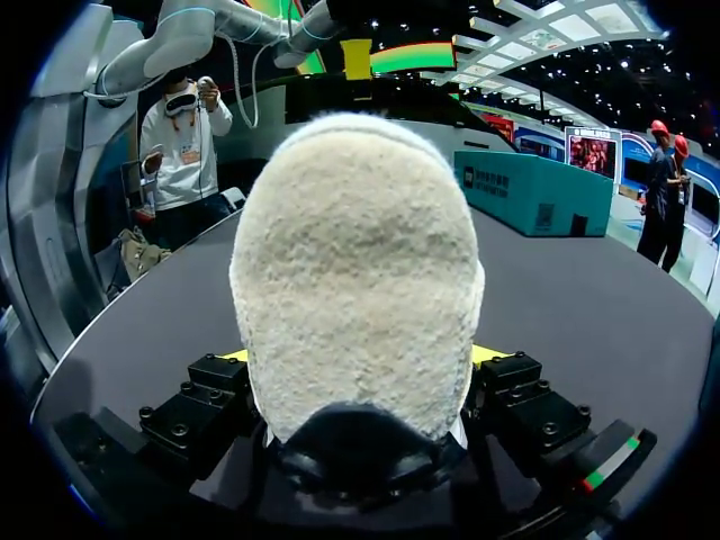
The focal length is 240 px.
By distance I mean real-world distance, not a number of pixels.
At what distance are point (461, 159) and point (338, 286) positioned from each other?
65.2cm

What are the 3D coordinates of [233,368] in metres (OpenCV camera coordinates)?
(-0.048, 0.040, 0.070)

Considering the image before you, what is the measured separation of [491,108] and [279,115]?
14.824 ft

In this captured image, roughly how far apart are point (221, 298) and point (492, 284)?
271mm

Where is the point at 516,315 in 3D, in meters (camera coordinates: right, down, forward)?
(0.127, 0.047, 0.167)

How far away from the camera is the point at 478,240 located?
13.03 inches

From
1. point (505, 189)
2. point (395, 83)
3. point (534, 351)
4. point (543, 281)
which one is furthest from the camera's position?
point (395, 83)

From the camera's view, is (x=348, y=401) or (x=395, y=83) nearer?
(x=348, y=401)

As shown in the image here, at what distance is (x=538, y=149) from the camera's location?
12.896 ft

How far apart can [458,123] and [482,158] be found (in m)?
2.41

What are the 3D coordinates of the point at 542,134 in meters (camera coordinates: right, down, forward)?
(4.089, -2.870, 3.784)

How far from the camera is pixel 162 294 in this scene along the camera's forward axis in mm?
206

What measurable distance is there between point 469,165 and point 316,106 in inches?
91.24

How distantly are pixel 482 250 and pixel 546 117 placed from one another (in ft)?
21.79

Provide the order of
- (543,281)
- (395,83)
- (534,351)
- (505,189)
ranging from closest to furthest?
(534,351)
(543,281)
(505,189)
(395,83)

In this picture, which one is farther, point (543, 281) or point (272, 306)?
point (543, 281)

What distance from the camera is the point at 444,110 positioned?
2.25 meters

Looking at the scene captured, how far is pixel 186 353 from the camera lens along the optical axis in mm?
132

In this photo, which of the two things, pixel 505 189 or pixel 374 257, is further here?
pixel 505 189

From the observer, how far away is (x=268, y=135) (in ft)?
7.28

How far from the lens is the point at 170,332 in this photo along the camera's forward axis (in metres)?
0.15

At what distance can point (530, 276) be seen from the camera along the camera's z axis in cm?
22.3

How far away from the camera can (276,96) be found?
2084 mm
